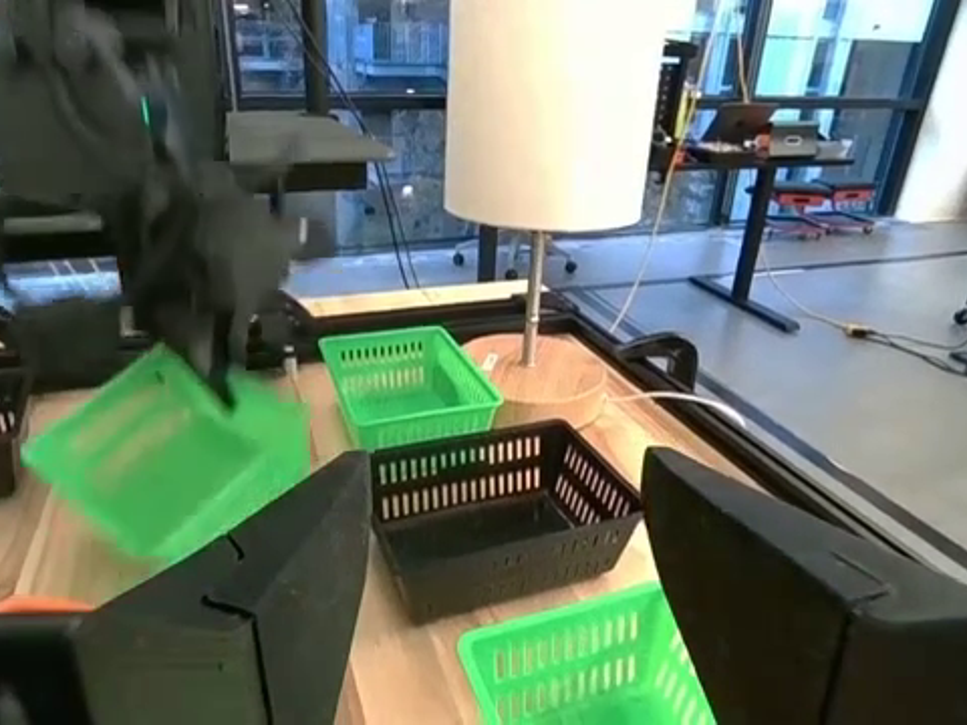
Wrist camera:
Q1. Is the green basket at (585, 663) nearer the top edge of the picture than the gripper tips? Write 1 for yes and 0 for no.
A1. 0.

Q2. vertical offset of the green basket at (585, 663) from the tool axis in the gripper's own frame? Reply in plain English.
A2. In the gripper's own frame, the vertical correction needed to align with the green basket at (585, 663) is 18.7 cm down.

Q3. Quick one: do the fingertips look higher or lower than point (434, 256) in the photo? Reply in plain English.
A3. The fingertips are lower in the photo.

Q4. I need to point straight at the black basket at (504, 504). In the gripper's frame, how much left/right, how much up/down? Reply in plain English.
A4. It's 2.4 cm to the right and 19.7 cm down in the gripper's frame.

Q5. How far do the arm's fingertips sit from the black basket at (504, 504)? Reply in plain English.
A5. 35.7 cm.

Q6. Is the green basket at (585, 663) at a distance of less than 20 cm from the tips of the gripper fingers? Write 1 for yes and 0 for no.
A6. 0

